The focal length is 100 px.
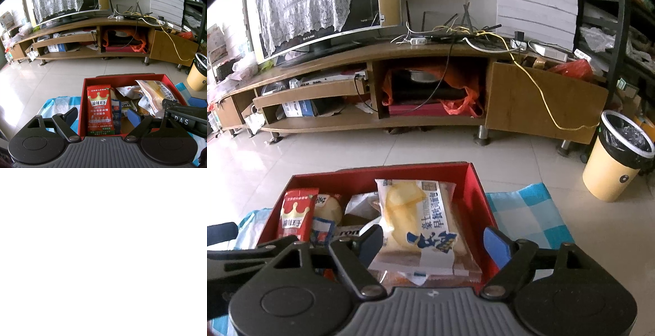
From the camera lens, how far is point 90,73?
2.567 ft

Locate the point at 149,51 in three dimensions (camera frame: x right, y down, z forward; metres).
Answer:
(0.367, -0.287, 0.670)

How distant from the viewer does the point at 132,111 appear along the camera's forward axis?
125 millimetres

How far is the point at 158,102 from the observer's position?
0.586 feet

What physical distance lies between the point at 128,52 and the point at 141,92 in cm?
54.9

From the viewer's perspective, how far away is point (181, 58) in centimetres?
56.3

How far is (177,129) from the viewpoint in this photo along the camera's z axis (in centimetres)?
5.8

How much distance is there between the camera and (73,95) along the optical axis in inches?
25.83

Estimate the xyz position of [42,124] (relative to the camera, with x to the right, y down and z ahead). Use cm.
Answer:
(-5.4, 3.3, 7.0)

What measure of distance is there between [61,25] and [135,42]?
2.154 ft

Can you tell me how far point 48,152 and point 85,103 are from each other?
20.1 centimetres

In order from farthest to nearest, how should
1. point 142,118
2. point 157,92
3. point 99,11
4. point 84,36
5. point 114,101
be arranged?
point 99,11, point 84,36, point 114,101, point 157,92, point 142,118

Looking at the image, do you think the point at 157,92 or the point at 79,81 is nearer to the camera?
the point at 157,92

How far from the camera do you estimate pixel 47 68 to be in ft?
2.965

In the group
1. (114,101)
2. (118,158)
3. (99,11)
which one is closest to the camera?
(118,158)

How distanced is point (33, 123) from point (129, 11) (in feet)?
3.305

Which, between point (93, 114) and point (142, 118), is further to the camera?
point (93, 114)

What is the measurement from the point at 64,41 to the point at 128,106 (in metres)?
0.705

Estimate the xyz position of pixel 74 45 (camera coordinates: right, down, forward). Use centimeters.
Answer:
(-29.4, -42.2, 86.9)

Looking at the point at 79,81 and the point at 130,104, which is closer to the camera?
the point at 130,104

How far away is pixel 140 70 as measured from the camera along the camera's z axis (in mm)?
777

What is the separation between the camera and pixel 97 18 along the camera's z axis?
661mm

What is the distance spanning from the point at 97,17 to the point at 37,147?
0.911 meters
